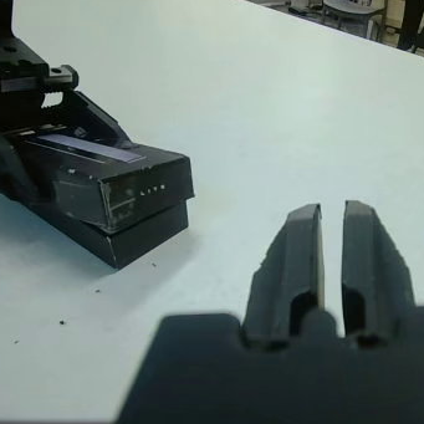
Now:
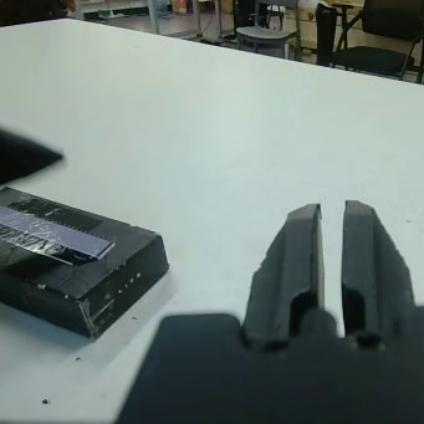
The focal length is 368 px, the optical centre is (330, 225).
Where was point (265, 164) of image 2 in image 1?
[311, 140]
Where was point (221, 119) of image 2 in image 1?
[281, 90]
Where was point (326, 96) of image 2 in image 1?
[392, 79]
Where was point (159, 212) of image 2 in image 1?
[201, 171]
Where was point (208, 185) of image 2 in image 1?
[251, 153]
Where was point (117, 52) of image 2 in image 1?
[200, 12]
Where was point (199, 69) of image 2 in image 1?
[273, 37]
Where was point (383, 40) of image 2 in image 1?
out of view
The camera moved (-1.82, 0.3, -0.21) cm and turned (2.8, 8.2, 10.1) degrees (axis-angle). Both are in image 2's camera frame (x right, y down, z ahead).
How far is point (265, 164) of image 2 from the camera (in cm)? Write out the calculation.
In image 1: (311, 140)
Lens distortion: small
Corrected for the turn = (311, 140) rotated by (-2.8, -8.2, -10.1) degrees = (245, 166)
Disparity in x = 245 - 265 = -20 px
Pixels from centre = 245 - 330 = -85 px
Depth = (focal length · move right - pixels from centre · move ahead) / disparity = (368 · (-1.82) - (-85) · (-0.21)) / (-20) = (-669.76 - 17.85) / (-20) = -687.61 / (-20) = 34.4 cm
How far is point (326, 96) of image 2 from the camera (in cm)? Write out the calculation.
In image 1: (392, 79)
Lens distortion: small
Corrected for the turn = (392, 79) rotated by (-2.8, -8.2, -10.1) degrees = (314, 97)
Disparity in x = 314 - 326 = -12 px
Pixels from centre = 314 - 330 = -16 px
Depth = (focal length · move right - pixels from centre · move ahead) / disparity = (368 · (-1.82) - (-16) · (-0.21)) / (-12) = (-669.76 - 3.36) / (-12) = -673.12 / (-12) = 56.1 cm
